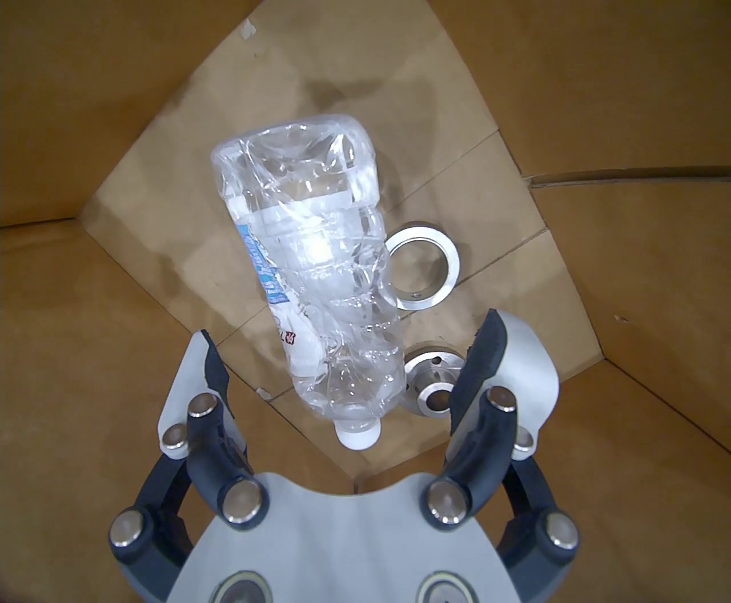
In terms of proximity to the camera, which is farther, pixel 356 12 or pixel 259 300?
pixel 259 300

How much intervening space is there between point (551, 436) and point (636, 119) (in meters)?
0.18

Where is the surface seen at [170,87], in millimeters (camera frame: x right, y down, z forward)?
(-99, -113, 135)

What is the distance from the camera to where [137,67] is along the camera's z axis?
11.2 centimetres

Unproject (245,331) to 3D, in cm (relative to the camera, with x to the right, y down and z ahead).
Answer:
(-8.0, 2.0, 19.3)

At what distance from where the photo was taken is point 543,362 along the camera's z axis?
0.08 m

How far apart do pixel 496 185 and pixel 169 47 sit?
179 millimetres

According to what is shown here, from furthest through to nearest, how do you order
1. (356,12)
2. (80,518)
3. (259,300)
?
(259,300) > (356,12) > (80,518)

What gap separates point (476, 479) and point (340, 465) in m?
0.21

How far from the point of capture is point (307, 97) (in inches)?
5.61

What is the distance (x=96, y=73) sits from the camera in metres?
0.10

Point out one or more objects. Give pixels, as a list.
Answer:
- metal ring (424, 266)
- crushed clear bottle (312, 276)

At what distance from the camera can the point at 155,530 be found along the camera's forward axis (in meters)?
0.06

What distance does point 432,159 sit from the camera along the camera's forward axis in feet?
0.51

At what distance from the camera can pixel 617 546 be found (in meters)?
0.11

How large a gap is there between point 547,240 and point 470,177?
0.06 metres

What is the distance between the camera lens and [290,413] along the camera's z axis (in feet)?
0.71

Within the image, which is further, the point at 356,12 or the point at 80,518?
the point at 356,12
